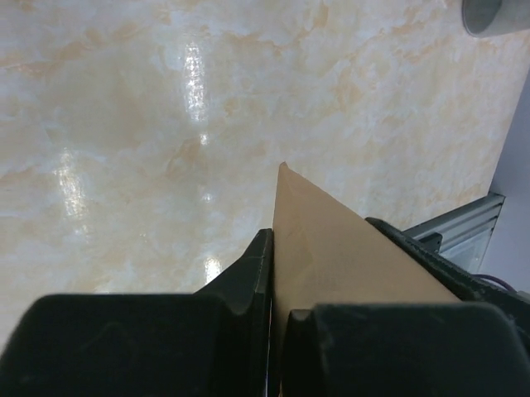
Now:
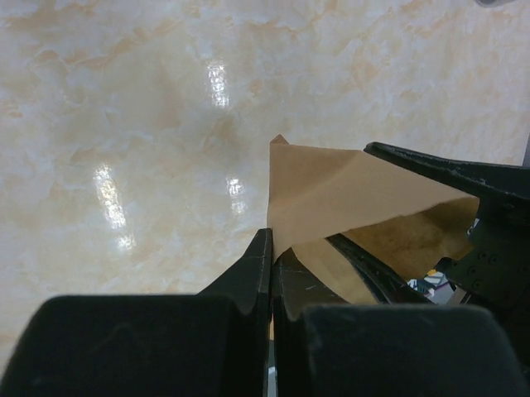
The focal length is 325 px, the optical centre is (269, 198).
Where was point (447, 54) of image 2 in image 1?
[433, 80]
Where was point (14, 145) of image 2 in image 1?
out of view
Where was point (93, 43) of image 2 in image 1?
[31, 44]
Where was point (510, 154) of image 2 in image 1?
[479, 180]
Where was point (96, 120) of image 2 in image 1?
[34, 137]
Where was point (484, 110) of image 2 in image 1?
[460, 138]
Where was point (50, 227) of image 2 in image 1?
out of view
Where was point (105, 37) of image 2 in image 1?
[48, 38]
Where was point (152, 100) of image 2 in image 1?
[107, 116]
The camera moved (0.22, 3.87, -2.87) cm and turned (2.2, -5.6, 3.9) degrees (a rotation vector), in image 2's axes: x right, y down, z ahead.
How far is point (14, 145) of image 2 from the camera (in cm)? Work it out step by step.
In image 1: out of view, so can't triangulate
Depth ≈ 22.5 cm
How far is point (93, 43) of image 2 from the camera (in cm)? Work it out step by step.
In image 1: (31, 44)
Lens distortion: small
Corrected for the turn = (31, 44) rotated by (-2.2, 5.6, -3.9) degrees = (71, 82)
Shift in y = 82 - 43 = 39 px
Pixels from centre = 82 - 198 = -116 px
Depth = (focal length * move down - pixels from centre * move ahead) / shift = (325 * 3.87 - (-116) * (-2.87)) / 39 = (1257.75 - 332.92) / 39 = 924.83 / 39 = 23.7 cm
